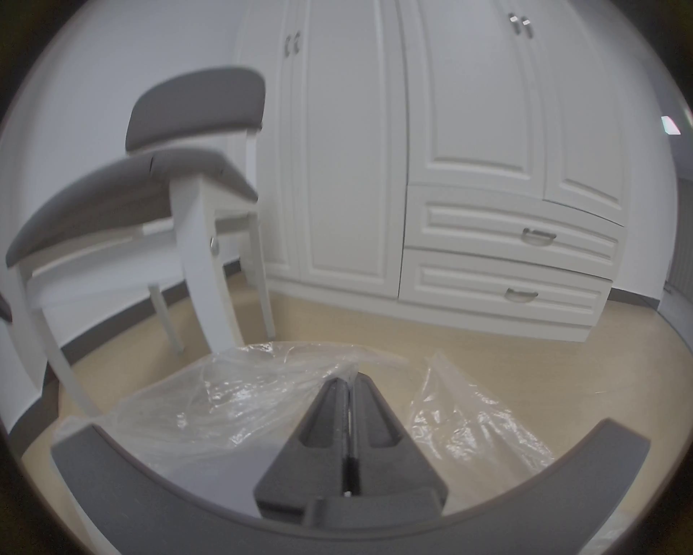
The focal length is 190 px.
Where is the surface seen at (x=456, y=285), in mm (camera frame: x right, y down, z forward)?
(341, 22, 534)

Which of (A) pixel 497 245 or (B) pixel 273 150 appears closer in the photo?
(A) pixel 497 245

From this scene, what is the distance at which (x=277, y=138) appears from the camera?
57.7cm

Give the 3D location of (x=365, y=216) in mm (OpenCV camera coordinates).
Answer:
(60, -192, 572)

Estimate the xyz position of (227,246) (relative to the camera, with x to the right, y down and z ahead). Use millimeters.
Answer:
(-729, -194, 1016)

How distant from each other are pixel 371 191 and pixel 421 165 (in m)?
0.16

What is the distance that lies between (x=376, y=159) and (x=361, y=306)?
507mm

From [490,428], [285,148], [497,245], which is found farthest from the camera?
[285,148]

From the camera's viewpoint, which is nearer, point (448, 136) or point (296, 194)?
point (448, 136)

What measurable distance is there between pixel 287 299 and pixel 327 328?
0.926 feet

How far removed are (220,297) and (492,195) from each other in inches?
23.86

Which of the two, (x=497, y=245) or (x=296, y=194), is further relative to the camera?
(x=296, y=194)

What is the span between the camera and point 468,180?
414 millimetres

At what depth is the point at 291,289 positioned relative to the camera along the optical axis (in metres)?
0.83

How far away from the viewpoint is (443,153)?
0.42 meters

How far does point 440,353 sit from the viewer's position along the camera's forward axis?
48.8cm

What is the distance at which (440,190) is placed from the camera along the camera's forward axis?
45.3cm

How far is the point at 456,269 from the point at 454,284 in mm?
49

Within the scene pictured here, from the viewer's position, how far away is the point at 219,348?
142 mm

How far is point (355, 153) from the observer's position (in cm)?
50.6

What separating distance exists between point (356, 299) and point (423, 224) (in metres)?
0.36

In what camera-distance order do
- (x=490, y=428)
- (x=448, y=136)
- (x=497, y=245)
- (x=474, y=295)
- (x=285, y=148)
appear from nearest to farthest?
(x=490, y=428)
(x=448, y=136)
(x=497, y=245)
(x=474, y=295)
(x=285, y=148)

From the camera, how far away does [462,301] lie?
0.54 m
